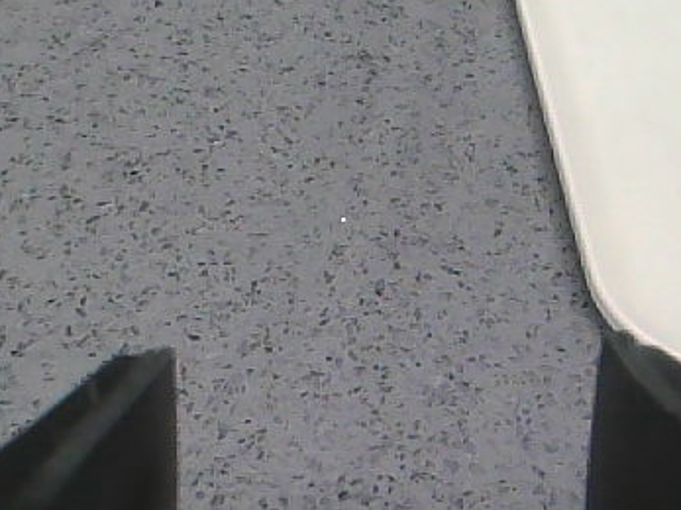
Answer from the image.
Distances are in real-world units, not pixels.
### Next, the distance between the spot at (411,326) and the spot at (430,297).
12 mm

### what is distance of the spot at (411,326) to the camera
278 mm

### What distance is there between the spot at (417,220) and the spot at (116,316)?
95 mm

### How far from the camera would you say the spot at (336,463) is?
253 mm

